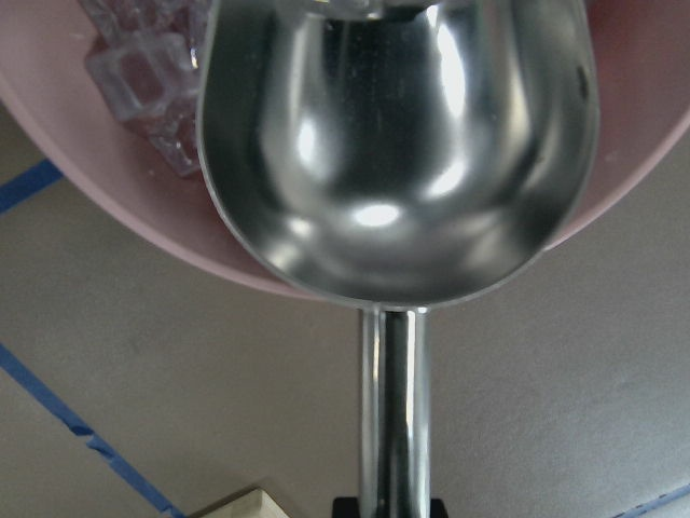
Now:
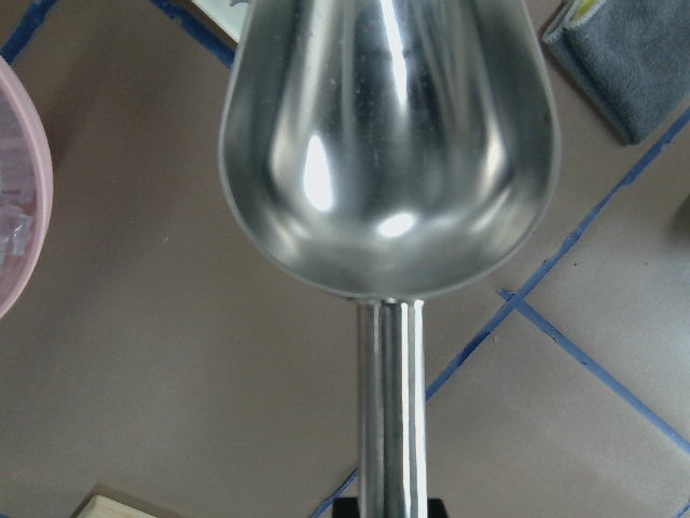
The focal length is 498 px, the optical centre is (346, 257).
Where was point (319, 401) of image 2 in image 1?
[557, 469]
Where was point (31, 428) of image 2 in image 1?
[241, 386]
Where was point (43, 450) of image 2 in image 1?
[237, 416]
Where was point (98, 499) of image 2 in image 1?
[264, 495]
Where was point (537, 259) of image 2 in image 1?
out of view
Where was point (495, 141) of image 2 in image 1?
moved
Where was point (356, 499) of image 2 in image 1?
on the gripper
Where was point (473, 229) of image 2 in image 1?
moved
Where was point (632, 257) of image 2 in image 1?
out of view
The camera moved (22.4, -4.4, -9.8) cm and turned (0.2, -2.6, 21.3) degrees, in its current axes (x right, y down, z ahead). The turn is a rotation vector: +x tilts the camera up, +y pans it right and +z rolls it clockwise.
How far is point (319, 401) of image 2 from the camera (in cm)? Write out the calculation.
Match in image 1: (557, 469)
Lens distortion: small
Corrected for the turn = (557, 469) rotated by (-0.2, 2.6, -21.3) degrees = (649, 378)
Shift in x = 649 - 319 = 330 px
Pixels from centre = 649 - 346 = 303 px
Depth = (focal length * move right - pixels from centre * move ahead) / shift = (498 * 22.4 - 303 * (-9.8)) / 330 = (11155.2 - (-2969.4)) / 330 = 14124.6 / 330 = 42.8 cm
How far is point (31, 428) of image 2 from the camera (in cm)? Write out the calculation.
Match in image 1: (241, 386)
Lens distortion: small
Corrected for the turn = (241, 386) rotated by (-0.2, 2.6, -21.3) degrees = (318, 412)
Shift in x = 318 - 31 = 287 px
Pixels from centre = 318 - 346 = -28 px
Depth = (focal length * move right - pixels from centre * move ahead) / shift = (498 * 22.4 - (-28) * (-9.8)) / 287 = (11155.2 - 274.4) / 287 = 10880.8 / 287 = 37.9 cm
